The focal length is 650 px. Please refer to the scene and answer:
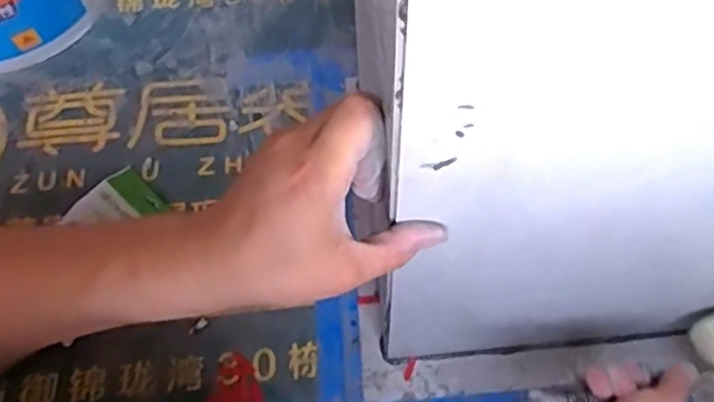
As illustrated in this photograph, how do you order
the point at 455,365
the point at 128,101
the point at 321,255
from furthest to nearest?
the point at 128,101 → the point at 455,365 → the point at 321,255

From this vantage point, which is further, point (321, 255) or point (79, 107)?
point (79, 107)

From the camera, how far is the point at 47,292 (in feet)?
1.087

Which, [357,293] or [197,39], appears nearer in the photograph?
[357,293]

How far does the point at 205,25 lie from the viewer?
0.852 metres

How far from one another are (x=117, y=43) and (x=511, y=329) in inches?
23.57

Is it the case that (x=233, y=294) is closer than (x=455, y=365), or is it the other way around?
(x=233, y=294)

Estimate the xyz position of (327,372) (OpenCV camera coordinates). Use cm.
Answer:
(-2.8, 16.8, 66.6)

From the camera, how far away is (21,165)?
2.509ft

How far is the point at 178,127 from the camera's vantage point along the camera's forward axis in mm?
787

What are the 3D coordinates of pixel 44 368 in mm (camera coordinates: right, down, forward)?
(-305, 161, 676)

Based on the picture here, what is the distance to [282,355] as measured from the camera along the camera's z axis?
67.3 cm

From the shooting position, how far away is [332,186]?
12.35 inches

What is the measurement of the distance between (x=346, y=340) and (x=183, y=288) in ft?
1.201

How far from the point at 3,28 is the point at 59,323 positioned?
0.563m

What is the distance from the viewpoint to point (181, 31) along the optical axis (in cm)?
84.6

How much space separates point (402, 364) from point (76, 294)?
1.330 feet

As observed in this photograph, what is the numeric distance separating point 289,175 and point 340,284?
2.56 inches

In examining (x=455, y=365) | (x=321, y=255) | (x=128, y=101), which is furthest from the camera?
(x=128, y=101)

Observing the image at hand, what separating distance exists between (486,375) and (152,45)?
0.566 m

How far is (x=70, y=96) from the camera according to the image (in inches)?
31.72

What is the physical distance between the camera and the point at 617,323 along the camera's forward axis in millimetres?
616

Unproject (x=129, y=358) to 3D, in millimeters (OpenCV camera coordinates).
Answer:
(-224, 154, 677)
